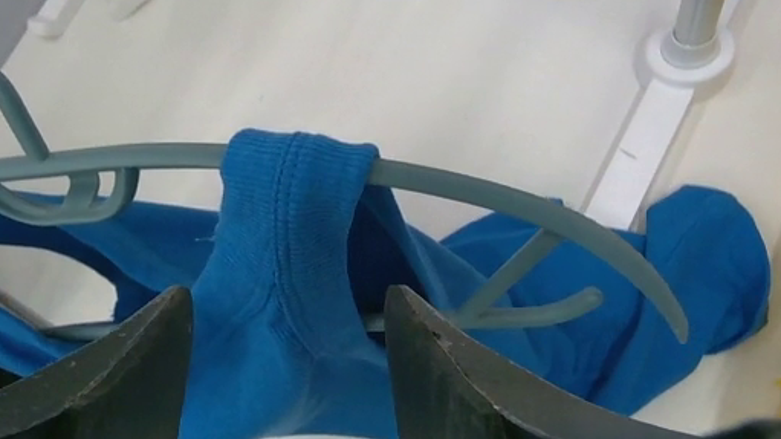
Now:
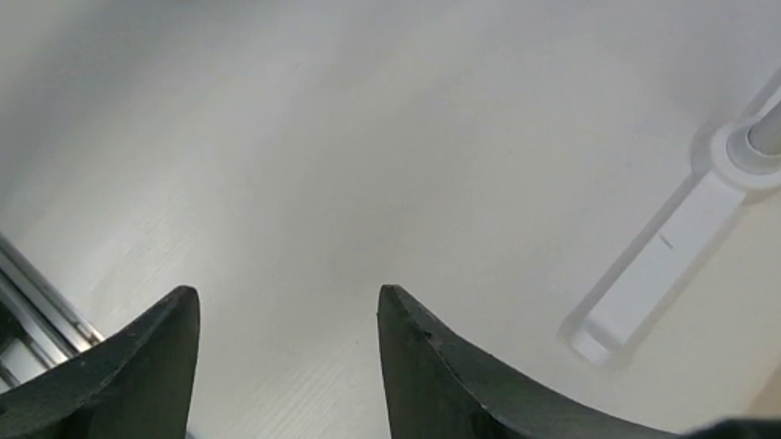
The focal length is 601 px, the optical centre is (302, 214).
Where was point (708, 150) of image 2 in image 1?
[646, 60]
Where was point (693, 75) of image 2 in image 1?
[618, 1]
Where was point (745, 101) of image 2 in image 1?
[674, 9]
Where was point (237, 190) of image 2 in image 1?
hidden
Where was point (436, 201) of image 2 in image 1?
hidden
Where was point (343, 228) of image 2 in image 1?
hidden
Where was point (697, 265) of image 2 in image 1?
[670, 169]
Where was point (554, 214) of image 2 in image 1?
[520, 161]
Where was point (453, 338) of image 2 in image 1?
on the gripper
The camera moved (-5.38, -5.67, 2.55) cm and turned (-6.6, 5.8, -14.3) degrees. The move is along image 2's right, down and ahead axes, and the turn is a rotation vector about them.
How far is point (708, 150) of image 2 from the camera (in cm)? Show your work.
Match in image 1: (646, 60)
Lens distortion: small
Without the rotation = (646, 60) rotated by (6.6, -5.8, 14.3) degrees = (612, 76)
Shift in x = 612 - 708 = -96 px
Pixels from centre = 612 - 302 = 310 px
Depth = (focal length * move right - pixels from centre * move ahead) / shift = (601 * (-5.38) - 310 * 2.55) / (-96) = (-3233.38 - 790.5) / (-96) = -4023.88 / (-96) = 41.9 cm
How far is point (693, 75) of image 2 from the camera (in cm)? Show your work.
Match in image 1: (618, 1)
Lens distortion: small
Without the rotation = (618, 1) rotated by (6.6, -5.8, 14.3) degrees = (605, 12)
Shift in x = 605 - 693 = -88 px
Pixels from centre = 605 - 302 = 303 px
Depth = (focal length * move right - pixels from centre * move ahead) / shift = (601 * (-5.38) - 303 * 2.55) / (-88) = (-3233.38 - 772.65) / (-88) = -4006.03 / (-88) = 45.5 cm
